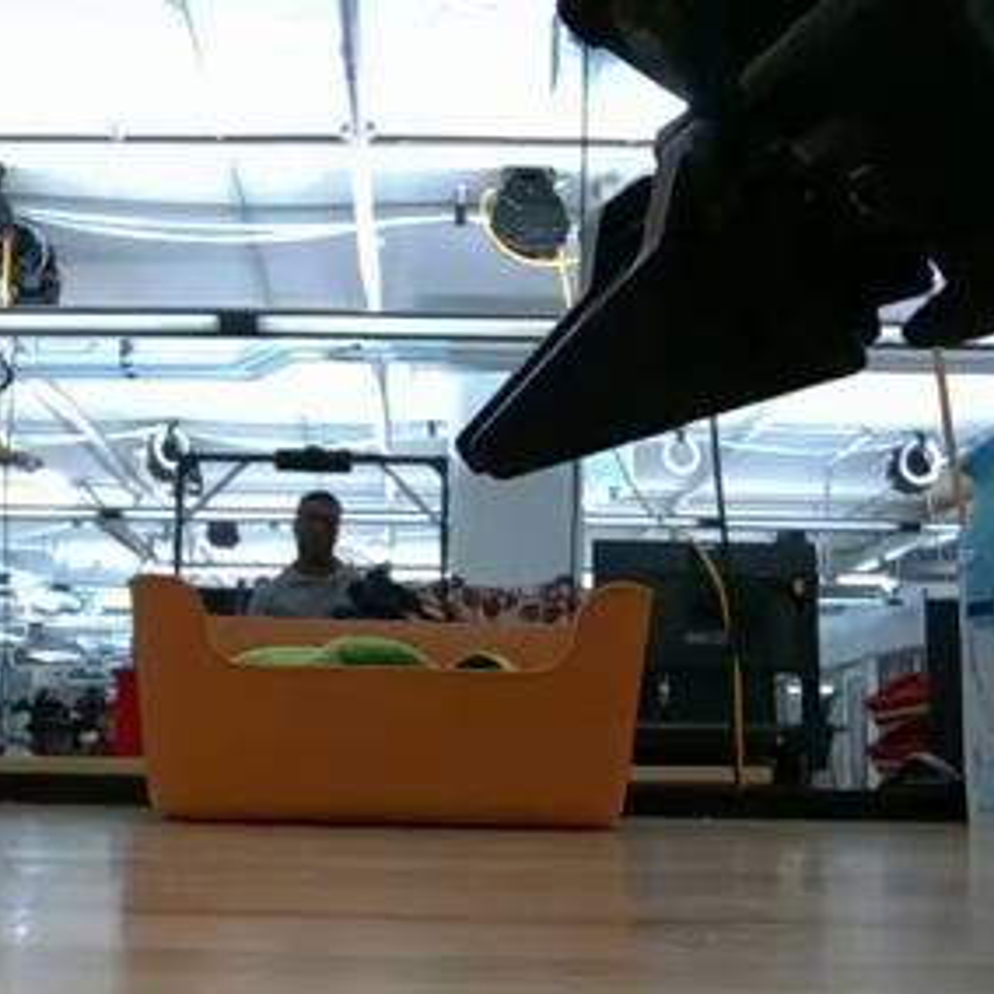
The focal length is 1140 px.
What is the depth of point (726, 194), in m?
0.220
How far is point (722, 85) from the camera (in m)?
0.273
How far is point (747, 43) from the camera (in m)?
0.248
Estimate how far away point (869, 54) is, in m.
0.181
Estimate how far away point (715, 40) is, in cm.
25.6
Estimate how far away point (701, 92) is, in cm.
28.3
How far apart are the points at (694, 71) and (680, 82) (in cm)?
1.0
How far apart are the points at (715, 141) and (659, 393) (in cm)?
5.1
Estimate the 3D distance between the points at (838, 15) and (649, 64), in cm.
11.3
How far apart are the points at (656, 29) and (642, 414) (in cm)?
9.7
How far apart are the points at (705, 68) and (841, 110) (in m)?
0.099
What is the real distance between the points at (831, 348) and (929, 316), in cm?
2.0
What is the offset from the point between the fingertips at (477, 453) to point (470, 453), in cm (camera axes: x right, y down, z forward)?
0.0, -0.3, 2.1
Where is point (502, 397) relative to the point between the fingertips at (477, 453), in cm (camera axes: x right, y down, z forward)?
0.8, -1.8, 1.9
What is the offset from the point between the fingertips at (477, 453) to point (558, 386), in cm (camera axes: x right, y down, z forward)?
1.5, -0.9, -3.2
